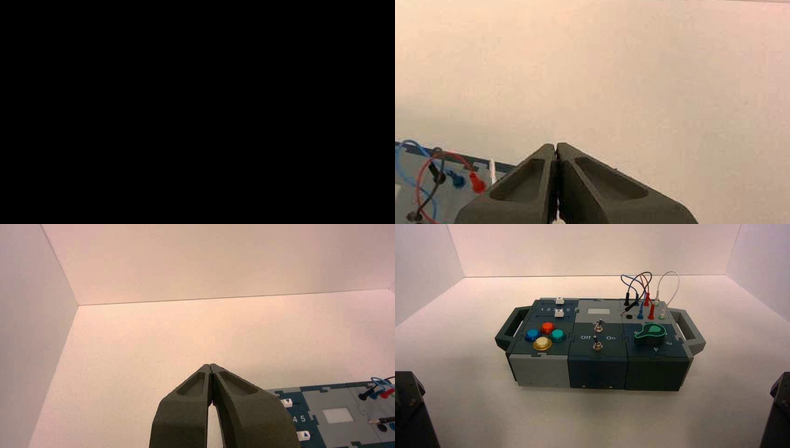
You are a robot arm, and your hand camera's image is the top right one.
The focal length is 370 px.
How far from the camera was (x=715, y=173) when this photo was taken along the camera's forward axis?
0.48 meters

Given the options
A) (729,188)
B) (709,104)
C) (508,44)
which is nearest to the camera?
(729,188)

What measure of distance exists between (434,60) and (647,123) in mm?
348

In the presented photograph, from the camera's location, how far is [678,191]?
46.8 cm

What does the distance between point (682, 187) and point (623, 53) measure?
220mm

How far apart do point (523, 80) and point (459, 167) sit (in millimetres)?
202

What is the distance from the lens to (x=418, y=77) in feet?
1.82

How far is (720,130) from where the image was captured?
514 mm

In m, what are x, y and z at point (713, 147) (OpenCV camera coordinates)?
(0.149, 0.044, 0.500)

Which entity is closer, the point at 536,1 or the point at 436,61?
the point at 436,61

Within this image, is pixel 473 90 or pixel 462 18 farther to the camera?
pixel 462 18

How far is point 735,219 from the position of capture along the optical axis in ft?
1.49

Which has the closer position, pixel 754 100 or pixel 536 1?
pixel 754 100

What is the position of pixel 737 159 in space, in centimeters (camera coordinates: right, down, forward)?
(17.4, 5.7, 49.4)

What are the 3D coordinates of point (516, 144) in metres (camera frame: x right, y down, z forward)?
(-0.105, 0.045, 0.499)

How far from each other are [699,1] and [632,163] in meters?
0.32

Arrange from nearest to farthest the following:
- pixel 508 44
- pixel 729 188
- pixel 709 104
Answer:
pixel 729 188 → pixel 709 104 → pixel 508 44

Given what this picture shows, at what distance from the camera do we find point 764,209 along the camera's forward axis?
463 mm

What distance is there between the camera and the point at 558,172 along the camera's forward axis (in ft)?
0.42

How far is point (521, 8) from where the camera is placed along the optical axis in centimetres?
63.5

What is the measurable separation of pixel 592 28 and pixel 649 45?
95 millimetres

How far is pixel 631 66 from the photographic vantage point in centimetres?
56.9

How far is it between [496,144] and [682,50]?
31.0 centimetres
